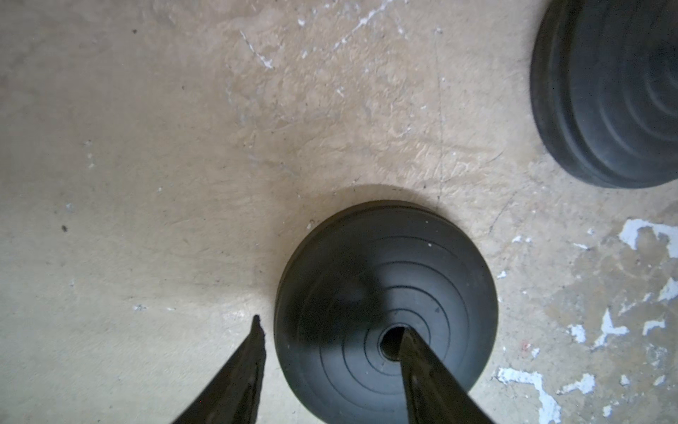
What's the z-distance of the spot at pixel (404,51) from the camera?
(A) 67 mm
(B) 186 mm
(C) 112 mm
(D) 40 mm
C

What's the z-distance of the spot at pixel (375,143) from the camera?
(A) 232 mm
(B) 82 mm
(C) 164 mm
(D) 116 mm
D

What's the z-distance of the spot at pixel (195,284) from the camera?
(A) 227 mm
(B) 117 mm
B

